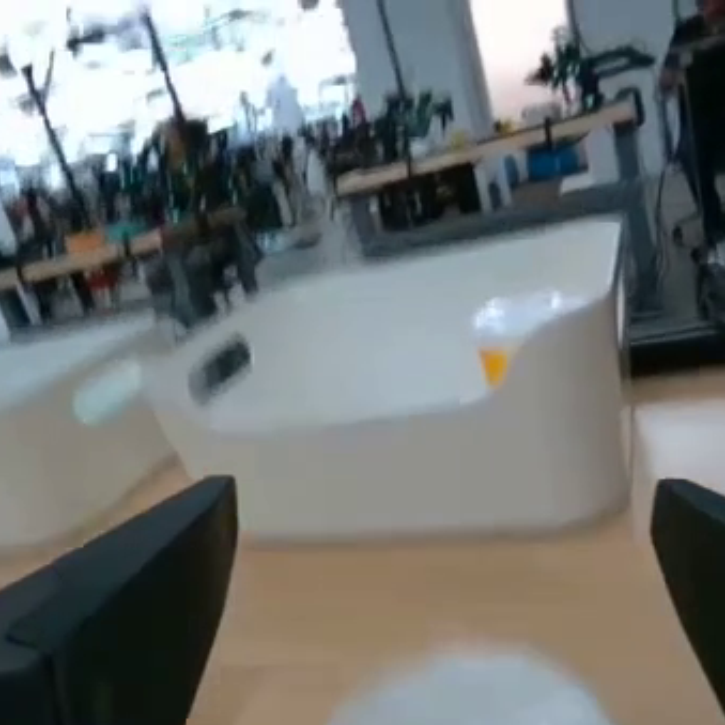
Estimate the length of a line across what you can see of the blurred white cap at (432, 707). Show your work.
True size ≈ 7.4 cm
Opposite edges: (341, 707), (602, 707)
Apparent size = 602 - 341 = 261 px
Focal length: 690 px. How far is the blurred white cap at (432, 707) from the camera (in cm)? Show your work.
Distance = focal length · true size / apparent size = 690 · 7.4 / 261 = 19.6 cm
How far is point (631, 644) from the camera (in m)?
0.194
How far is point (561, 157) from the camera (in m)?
3.262
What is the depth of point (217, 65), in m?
3.394
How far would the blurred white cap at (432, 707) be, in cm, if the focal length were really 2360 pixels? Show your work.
Distance = focal length · true size / apparent size = 2360 · 7.4 / 261 = 66.9 cm
